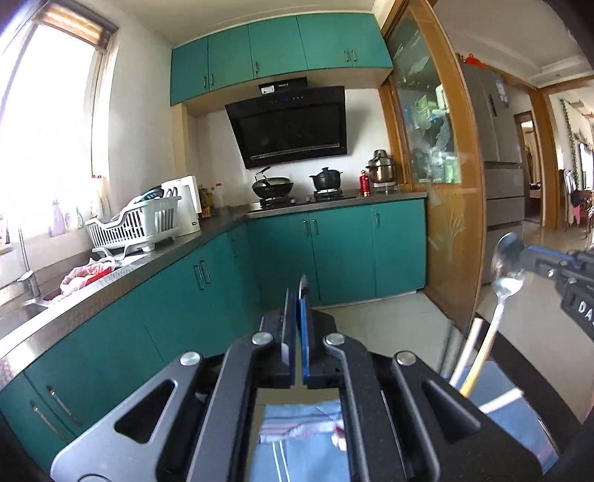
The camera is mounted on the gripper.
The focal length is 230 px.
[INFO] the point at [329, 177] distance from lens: 1640 millimetres
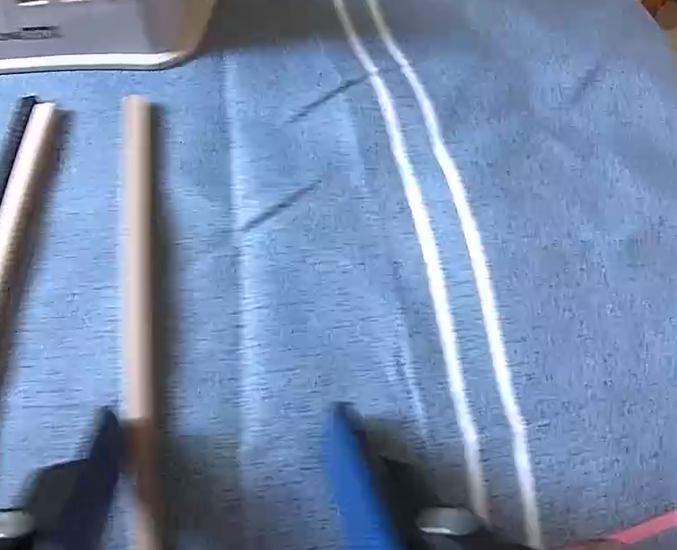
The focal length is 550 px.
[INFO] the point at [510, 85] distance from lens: 190 millimetres
